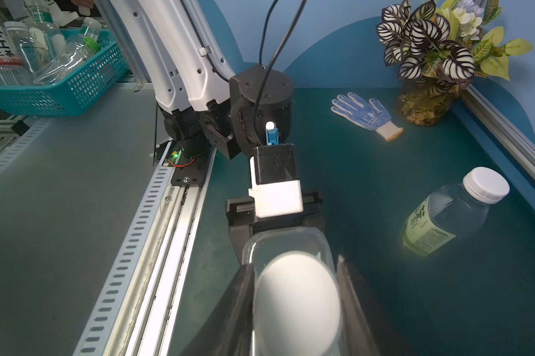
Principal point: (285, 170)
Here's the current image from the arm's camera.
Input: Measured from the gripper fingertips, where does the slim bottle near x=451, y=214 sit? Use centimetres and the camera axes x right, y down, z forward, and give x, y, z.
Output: (21.8, 2.2, 19.3)
